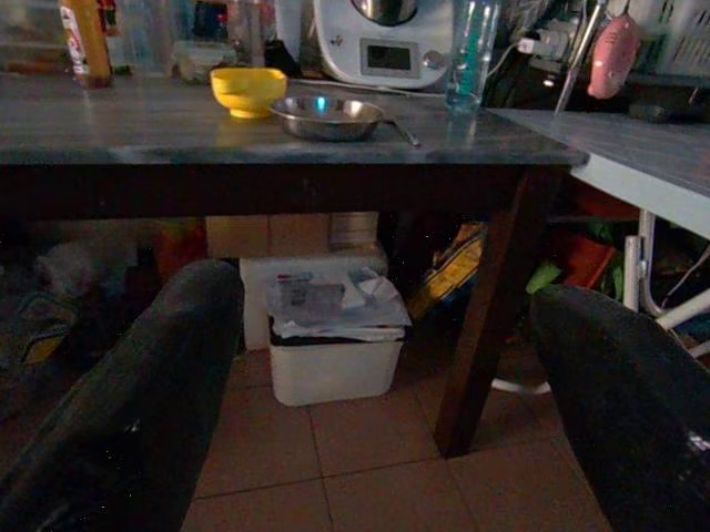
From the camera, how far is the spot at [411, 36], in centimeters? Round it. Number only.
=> 90
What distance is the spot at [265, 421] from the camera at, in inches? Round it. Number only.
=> 41
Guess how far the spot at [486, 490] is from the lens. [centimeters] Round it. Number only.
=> 93
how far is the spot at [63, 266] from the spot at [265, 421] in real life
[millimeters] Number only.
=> 569
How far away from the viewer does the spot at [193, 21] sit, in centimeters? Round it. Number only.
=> 96
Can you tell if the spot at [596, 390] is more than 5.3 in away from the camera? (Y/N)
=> N
